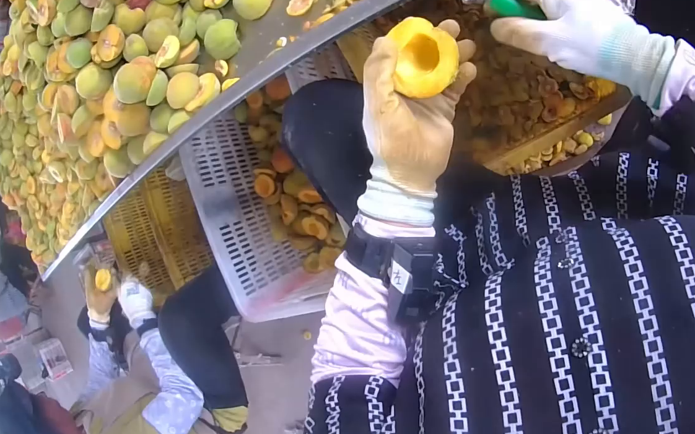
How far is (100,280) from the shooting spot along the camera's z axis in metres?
0.933

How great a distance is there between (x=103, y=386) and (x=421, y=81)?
108.6 cm

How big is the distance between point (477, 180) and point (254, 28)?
380 millimetres

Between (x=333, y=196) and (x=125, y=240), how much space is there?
1.088 metres

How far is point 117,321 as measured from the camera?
0.961 metres

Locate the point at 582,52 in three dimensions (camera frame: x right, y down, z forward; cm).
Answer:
(15.0, -11.0, 19.8)

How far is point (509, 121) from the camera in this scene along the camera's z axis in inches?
25.21

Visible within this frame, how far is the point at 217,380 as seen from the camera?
793mm

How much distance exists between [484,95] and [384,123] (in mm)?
472

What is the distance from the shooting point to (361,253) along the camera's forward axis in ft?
1.008

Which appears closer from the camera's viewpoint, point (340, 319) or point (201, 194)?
point (340, 319)

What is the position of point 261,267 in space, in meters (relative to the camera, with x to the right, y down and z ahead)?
(-0.206, 0.117, 0.882)

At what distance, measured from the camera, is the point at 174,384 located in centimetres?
73.8

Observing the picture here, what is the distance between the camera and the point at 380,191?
0.306m

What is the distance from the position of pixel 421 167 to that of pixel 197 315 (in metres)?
0.606

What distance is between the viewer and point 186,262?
1.026m

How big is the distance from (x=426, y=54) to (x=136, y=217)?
1286 mm

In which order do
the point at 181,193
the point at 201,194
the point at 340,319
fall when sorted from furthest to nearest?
the point at 181,193 → the point at 201,194 → the point at 340,319

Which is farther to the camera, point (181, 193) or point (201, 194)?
point (181, 193)

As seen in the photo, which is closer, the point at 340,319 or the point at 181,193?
the point at 340,319

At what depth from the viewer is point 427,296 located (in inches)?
10.78

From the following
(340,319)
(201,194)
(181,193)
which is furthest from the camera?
(181,193)

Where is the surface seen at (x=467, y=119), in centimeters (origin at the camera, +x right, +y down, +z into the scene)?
(22.4, -18.6, 67.9)
